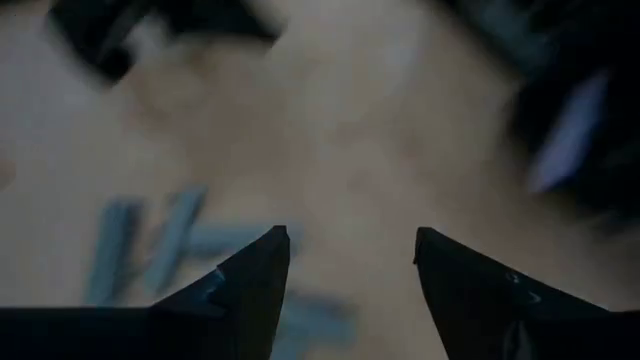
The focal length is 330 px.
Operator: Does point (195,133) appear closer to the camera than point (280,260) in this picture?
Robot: no
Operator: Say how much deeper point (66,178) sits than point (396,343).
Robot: 1.8 in
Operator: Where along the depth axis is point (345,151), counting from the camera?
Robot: 11.8 in
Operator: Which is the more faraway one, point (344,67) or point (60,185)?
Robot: point (344,67)
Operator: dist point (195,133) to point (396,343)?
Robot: 9.7 in
